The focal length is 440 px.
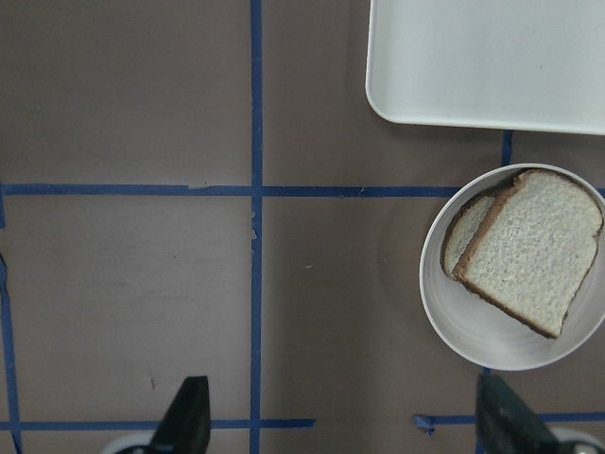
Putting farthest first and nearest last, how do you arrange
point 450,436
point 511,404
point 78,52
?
1. point 450,436
2. point 78,52
3. point 511,404

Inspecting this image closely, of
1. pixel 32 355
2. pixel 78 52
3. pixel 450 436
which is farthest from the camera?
pixel 450 436

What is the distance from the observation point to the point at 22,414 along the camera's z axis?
43.9 cm

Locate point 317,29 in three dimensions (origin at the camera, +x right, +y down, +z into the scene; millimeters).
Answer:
(11, -181, 399)

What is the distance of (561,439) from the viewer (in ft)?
1.56

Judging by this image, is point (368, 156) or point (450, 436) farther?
point (450, 436)

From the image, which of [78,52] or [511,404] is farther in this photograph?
[78,52]

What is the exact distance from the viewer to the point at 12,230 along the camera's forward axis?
0.41m

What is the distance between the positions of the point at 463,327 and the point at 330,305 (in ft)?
0.45

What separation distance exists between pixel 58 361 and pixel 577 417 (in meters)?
0.55

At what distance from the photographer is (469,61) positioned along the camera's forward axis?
0.41 meters

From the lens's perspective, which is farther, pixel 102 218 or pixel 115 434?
pixel 115 434

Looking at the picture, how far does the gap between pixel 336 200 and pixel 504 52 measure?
0.21 m

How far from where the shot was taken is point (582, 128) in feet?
1.39

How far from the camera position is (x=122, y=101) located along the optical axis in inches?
15.75

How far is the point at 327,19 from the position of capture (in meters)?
0.40

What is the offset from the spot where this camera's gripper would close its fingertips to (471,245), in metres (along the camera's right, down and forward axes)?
(0.138, -0.042, 0.236)

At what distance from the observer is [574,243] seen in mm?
407

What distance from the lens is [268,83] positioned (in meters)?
0.40

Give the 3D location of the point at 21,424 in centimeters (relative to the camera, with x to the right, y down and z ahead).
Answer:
(-28.7, 19.7, 44.0)

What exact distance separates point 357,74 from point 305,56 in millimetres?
51

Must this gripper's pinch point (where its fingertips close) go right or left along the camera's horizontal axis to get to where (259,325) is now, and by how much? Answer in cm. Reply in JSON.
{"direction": "left", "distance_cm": 5.8}

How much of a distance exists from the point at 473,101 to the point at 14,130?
0.42 metres

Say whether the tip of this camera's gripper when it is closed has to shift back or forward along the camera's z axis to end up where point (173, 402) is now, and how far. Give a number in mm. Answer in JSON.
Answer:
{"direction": "back", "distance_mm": 32}

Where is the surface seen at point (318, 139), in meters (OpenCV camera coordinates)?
(0.012, -0.084, 0.414)

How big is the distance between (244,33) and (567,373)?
0.47m

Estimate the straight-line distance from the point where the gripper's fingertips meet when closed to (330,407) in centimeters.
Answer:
32.1
